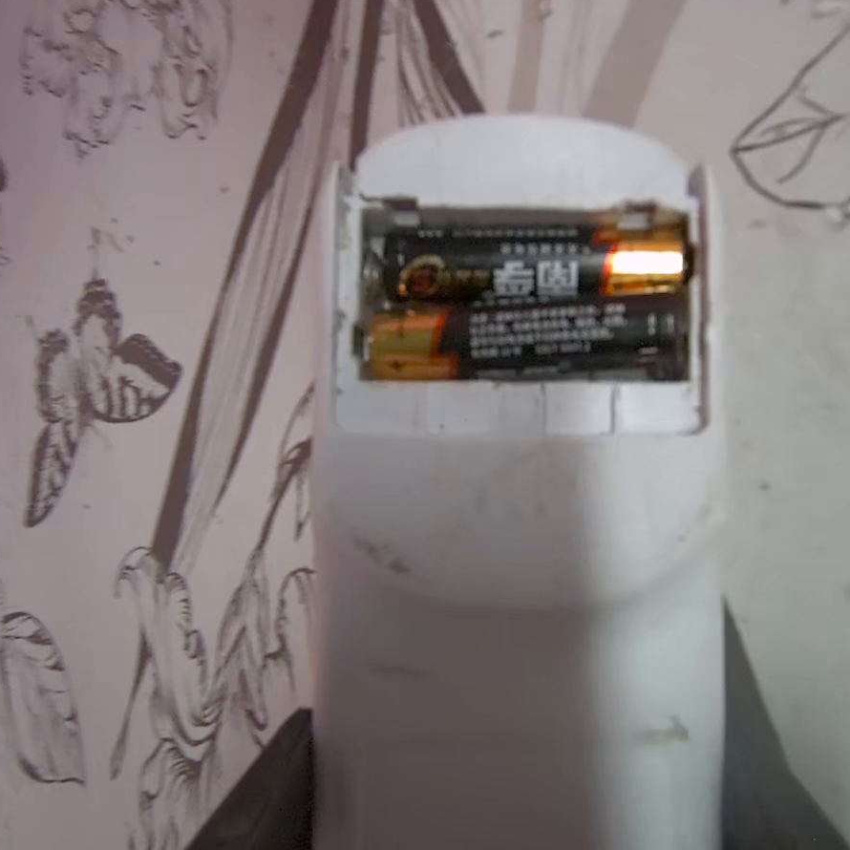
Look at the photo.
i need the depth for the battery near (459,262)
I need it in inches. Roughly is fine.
Relative to the camera, the battery near (459,262) sits at a depth of 3 inches.
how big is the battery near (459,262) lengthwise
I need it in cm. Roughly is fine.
The longest measurement of the battery near (459,262) is around 4 centimeters.
